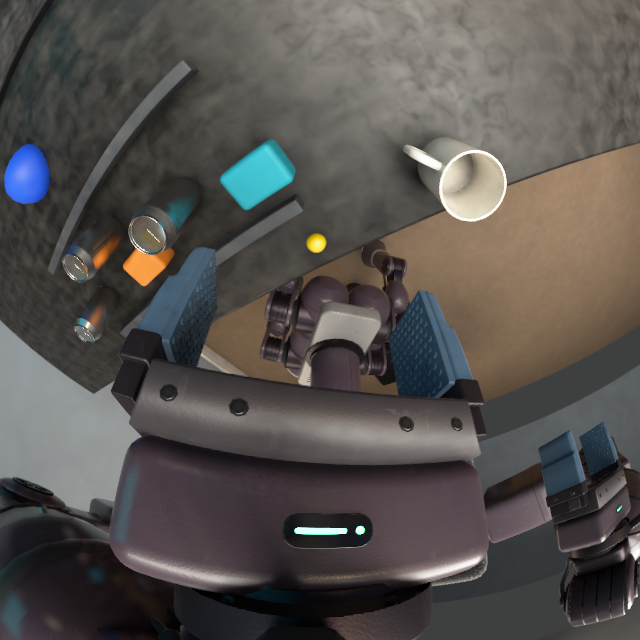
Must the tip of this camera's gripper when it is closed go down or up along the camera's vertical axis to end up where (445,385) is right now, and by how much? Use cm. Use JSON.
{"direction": "down", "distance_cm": 3.5}

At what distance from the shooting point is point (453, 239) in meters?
1.201

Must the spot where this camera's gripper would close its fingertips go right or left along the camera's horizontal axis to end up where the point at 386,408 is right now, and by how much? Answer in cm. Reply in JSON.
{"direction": "right", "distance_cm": 2.1}

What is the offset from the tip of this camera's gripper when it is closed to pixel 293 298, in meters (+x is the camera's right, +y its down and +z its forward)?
(-0.080, -0.057, 0.718)

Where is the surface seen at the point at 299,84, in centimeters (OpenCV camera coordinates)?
(-2.5, -28.4, 24.2)

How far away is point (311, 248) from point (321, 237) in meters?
0.022

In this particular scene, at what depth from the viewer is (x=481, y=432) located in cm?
7.7

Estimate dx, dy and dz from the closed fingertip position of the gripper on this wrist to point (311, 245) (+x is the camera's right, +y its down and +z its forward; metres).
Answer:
(-0.009, -0.099, 0.260)

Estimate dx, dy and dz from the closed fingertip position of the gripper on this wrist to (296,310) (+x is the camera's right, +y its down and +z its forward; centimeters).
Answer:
(-6.9, -1.9, 71.1)

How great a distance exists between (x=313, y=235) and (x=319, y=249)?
0.075 ft

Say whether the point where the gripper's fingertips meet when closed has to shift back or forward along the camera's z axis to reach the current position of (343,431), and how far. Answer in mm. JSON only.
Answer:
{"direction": "back", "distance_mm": 69}

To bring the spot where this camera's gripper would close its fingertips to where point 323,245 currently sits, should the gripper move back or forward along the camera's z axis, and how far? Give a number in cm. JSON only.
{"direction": "forward", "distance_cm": 26.3}

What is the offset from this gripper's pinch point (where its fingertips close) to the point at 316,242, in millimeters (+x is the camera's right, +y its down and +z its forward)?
(-2, -103, 257)

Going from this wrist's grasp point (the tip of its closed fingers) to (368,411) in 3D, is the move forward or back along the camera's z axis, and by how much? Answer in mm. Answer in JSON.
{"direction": "back", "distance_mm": 64}

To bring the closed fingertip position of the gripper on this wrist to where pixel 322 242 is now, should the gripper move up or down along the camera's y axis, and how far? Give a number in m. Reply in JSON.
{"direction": "up", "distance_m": 0.104}

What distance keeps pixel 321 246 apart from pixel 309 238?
2.2 centimetres

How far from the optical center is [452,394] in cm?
9.0

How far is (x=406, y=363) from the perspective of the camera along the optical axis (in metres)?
0.124

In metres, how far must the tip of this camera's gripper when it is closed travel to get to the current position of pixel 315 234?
0.285

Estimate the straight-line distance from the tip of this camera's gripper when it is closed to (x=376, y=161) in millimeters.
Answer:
285
